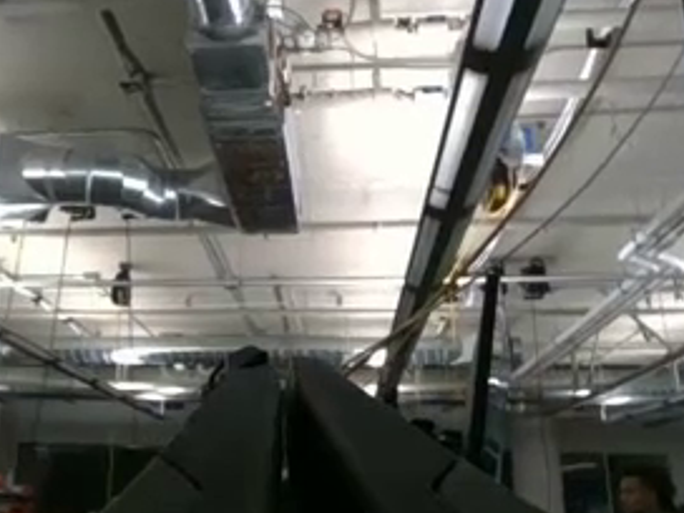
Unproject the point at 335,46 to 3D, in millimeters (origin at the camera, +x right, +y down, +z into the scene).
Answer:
(-33, -773, 3029)

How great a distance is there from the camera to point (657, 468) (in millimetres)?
5117

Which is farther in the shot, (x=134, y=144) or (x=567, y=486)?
(x=567, y=486)

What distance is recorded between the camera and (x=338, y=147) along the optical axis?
374.1 cm

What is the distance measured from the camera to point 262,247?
4.818 m

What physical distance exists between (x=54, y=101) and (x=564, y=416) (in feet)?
11.643

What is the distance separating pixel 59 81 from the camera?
3.260m

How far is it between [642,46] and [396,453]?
3335 mm

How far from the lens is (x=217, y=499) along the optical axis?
6.6cm

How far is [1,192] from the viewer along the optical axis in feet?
10.822

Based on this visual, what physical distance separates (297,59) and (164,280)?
7.944 ft

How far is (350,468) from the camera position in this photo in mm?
76

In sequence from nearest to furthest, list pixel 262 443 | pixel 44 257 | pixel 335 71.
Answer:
pixel 262 443 < pixel 335 71 < pixel 44 257

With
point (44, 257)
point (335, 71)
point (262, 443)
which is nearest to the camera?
point (262, 443)

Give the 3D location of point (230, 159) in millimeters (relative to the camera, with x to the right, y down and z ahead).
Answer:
(-456, -388, 3241)

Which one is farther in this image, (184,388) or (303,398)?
(184,388)

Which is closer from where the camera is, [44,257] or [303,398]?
[303,398]

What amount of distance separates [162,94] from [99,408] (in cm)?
247.3

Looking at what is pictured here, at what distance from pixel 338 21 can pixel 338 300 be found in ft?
8.974

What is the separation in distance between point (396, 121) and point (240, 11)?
1.205 m

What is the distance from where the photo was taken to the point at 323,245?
4.797m

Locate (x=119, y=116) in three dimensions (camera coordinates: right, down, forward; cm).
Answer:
(-99.4, -62.2, 352.4)

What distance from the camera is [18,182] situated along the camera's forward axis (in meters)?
3.294
